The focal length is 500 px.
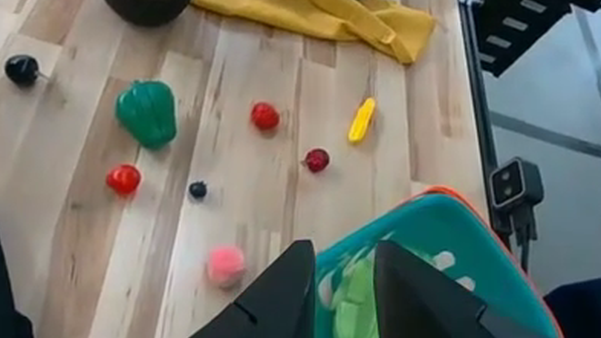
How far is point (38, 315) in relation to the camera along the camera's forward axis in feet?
1.115

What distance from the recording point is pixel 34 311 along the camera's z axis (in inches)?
13.38

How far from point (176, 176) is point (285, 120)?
0.418ft

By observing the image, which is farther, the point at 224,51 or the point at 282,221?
the point at 224,51

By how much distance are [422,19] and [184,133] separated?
343mm

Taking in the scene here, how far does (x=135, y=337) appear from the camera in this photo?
13.96 inches

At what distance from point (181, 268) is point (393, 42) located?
14.15 inches

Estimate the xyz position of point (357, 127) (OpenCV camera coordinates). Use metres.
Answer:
(0.058, -0.042, 0.512)

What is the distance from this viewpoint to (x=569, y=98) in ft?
7.331

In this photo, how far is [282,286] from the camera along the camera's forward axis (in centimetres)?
8.1

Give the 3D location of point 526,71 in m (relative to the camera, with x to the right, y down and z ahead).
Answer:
(1.017, -0.439, 2.214)

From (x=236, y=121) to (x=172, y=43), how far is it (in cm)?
10.4

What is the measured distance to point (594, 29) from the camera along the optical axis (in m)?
2.635

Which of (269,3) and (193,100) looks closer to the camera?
(193,100)

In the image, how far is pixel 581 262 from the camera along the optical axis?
1746 millimetres

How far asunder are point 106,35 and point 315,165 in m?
0.233

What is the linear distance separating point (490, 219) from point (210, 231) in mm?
301

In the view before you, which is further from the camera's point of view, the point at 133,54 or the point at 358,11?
the point at 358,11

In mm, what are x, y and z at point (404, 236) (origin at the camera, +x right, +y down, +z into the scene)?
(88, 57, 415)

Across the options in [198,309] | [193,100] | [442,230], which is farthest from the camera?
[193,100]

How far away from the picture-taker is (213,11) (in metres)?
0.534

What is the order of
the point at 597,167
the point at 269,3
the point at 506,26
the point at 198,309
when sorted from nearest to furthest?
1. the point at 198,309
2. the point at 269,3
3. the point at 506,26
4. the point at 597,167

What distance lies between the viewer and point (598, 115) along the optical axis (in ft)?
7.362
